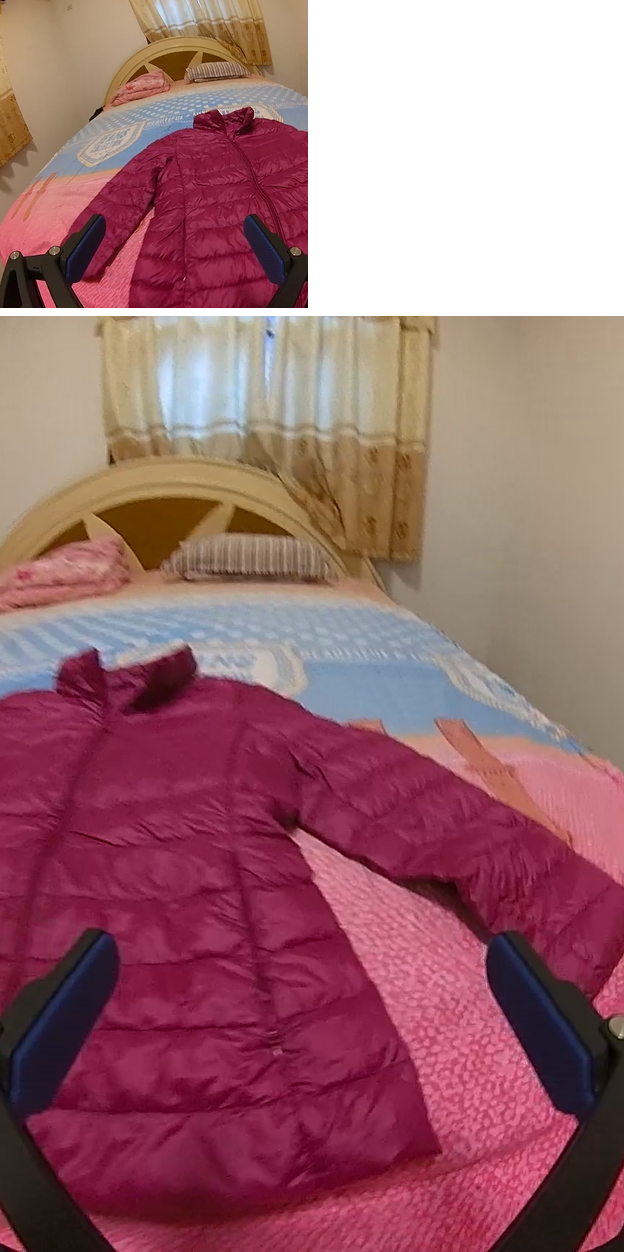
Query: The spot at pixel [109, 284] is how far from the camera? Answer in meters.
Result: Approximately 0.200 m.
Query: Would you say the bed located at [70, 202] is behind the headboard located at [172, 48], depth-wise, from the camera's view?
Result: No.
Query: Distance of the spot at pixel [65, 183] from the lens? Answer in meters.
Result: Approximately 0.516 m.
